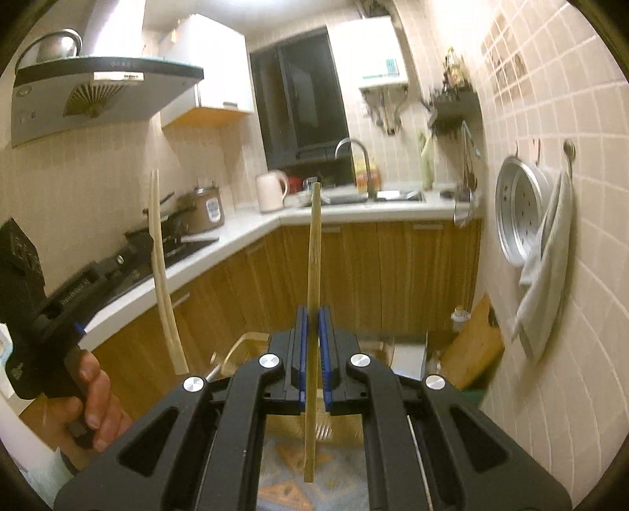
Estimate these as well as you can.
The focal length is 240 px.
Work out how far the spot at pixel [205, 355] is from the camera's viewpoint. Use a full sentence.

The distance from the camera to the spot at pixel [205, 355] is 807 millimeters.

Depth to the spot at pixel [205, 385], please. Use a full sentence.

The spot at pixel [205, 385] lies at roughly 65 millimeters from the camera.

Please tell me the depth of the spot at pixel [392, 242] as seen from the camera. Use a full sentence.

The camera sees the spot at pixel [392, 242] at a depth of 1114 millimeters.

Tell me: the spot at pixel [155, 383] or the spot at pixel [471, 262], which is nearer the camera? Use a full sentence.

Of the two, the spot at pixel [155, 383] and the spot at pixel [471, 262], the one nearest the camera is the spot at pixel [155, 383].

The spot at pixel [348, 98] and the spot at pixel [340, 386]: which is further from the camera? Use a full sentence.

Comparing the spot at pixel [348, 98] with the spot at pixel [340, 386], the object at greater depth is the spot at pixel [348, 98].

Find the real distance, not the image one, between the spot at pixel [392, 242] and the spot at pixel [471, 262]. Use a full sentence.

The straight-line distance between the spot at pixel [392, 242] and the spot at pixel [471, 262] is 417 millimeters.

